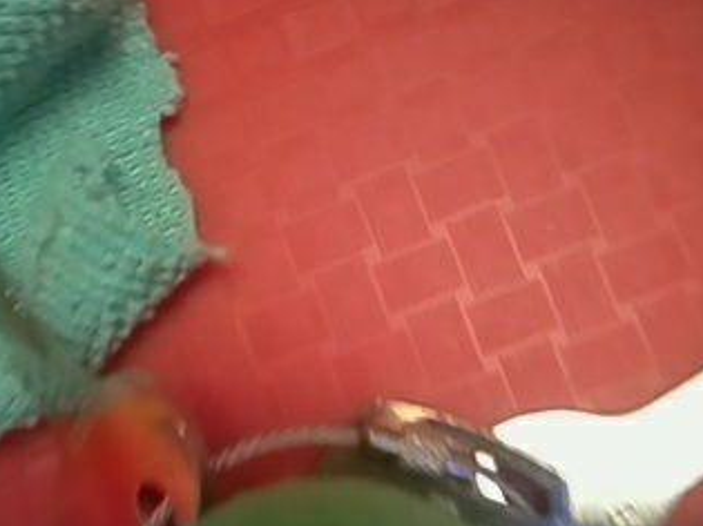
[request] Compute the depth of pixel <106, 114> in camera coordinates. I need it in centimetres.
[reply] 9.1 cm
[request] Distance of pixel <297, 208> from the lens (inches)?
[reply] 3.6 in
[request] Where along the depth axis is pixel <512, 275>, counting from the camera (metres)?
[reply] 0.090 m
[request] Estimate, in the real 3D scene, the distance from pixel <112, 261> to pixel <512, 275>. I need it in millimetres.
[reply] 48 mm
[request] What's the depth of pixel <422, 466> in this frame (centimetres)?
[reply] 8.3 cm
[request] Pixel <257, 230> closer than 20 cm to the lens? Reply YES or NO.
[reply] YES
